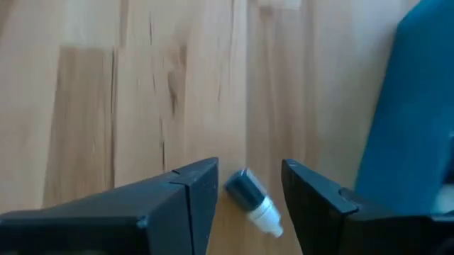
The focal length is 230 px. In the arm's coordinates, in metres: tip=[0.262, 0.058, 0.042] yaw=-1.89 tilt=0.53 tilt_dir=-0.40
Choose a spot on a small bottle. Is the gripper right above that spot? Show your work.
Small bottle: at (253, 202)
Spot straight below the gripper: (242, 167)
Gap right in the picture: about 0.007 m
Gap up in the picture: about -0.023 m
Picture right, in the arm's axes = (cos(yaw), sin(yaw)) = (cos(-1.89), sin(-1.89)) = (-0.314, -0.949)
Picture up, in the arm's axes = (-sin(yaw), cos(yaw)) = (0.949, -0.314)
Move = gap right * picture right + gap up * picture up = 0.007 * (-0.314, -0.949) + (-0.023) * (0.949, -0.314) = (-0.024, 0.001) m
New position = tip + move = (0.262, 0.058) + (-0.024, 0.001) = (0.238, 0.059) m
Length of the move = sqrt((-0.024)^2 + 0.001^2) = 0.024 m
Lined up (within 0.02 m)? 0.024 >= 0.02, so no
